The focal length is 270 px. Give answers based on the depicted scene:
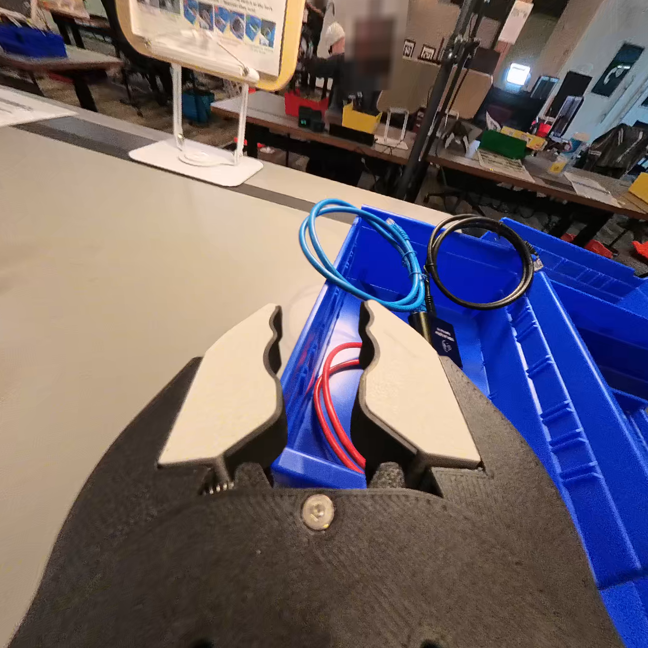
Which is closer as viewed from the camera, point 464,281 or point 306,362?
point 306,362

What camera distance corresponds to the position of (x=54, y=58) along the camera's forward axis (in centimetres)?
176.9

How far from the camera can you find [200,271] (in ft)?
1.153

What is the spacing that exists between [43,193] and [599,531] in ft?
2.314

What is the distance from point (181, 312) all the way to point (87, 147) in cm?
50.0

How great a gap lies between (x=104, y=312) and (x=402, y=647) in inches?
13.73

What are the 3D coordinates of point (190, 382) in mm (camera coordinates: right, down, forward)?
(-41, 18, 83)

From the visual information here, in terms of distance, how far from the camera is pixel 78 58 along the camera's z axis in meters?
1.879

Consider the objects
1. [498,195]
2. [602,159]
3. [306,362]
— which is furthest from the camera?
[602,159]

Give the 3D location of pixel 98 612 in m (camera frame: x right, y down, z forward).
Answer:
(-0.032, 0.042, 0.039)

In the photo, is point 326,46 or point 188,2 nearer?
point 188,2

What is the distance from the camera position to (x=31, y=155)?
46.9 cm

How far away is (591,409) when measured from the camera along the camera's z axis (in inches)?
7.57

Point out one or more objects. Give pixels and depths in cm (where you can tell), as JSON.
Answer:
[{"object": "blue bin", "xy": [491, 368], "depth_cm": 30.9}, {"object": "red cord", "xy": [329, 398]}, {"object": "coiled black cord", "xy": [491, 302]}, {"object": "tabletop", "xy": [123, 280], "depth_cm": 31.7}, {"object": "coiled light-blue cord", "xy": [317, 259]}]

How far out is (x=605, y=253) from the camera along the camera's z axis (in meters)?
2.281

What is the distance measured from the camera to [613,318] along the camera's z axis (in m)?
0.351

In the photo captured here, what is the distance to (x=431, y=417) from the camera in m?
0.072

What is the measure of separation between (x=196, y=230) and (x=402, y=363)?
41.6cm
